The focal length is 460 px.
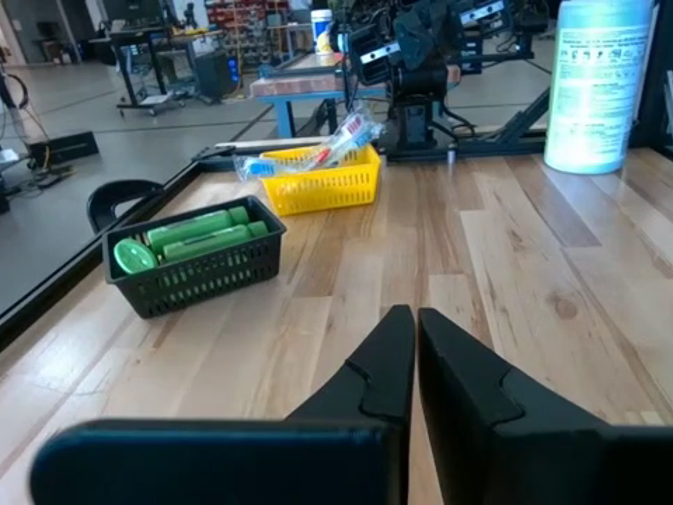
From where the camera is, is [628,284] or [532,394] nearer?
[532,394]

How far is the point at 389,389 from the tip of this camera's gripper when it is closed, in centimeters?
4.4

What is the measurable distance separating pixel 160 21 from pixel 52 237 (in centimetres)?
310.2

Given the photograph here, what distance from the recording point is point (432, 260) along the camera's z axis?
45.0cm

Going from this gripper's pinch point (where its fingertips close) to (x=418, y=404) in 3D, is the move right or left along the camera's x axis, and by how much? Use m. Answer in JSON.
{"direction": "right", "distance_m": 0.035}

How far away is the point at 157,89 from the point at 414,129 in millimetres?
5565

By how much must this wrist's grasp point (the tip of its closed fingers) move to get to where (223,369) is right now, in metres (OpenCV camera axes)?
(-0.103, 0.068, 0.239)

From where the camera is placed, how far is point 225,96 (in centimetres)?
528.5

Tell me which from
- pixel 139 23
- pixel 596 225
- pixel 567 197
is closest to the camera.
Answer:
pixel 596 225

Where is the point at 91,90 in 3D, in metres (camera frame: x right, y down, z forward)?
(-2.837, -1.887, 5.507)

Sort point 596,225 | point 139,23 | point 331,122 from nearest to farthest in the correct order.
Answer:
point 596,225
point 331,122
point 139,23

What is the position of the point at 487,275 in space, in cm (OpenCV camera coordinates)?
(14.1, 2.2, 41.5)

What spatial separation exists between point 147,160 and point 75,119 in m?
1.537

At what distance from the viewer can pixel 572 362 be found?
305mm

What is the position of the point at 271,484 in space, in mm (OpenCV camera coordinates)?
(-5, 18, 36)

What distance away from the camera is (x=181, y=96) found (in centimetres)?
535.7

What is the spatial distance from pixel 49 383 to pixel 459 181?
20.35 inches

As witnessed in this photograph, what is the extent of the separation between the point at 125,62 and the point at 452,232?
18.193 ft

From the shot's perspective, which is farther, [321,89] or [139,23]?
[139,23]

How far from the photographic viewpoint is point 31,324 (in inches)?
17.08

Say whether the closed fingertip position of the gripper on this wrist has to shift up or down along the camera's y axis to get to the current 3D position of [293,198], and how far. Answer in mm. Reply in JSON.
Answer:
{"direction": "up", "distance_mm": 87}

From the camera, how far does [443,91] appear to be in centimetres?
69.3

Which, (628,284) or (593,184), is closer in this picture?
(628,284)

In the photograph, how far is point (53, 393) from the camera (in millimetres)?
349

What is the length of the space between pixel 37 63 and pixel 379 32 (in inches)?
242.30

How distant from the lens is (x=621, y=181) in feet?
1.862

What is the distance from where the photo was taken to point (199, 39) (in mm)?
4994
